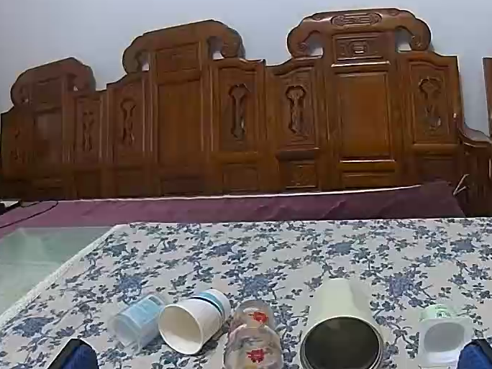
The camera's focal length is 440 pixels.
Input: I'd like the distance from the camera to the white paper cup located at (190, 322).
A: 1016 mm
B: 540 mm
Output: B
Input: wondering how long the white paper cup located at (190, 322) is
A: 99 mm
B: 158 mm
Output: A
Input: Is the white paper cup located at (190, 322) more than 27 mm in width?
A: No
B: Yes
Output: B
